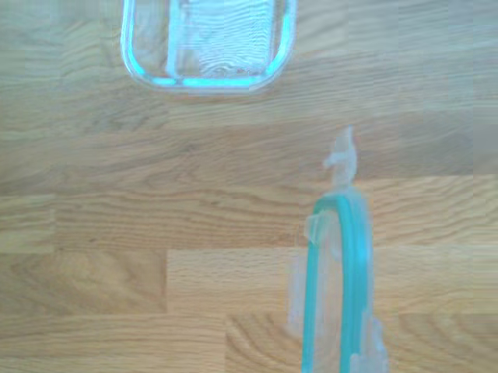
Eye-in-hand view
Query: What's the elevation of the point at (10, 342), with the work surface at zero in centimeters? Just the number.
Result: 0.0
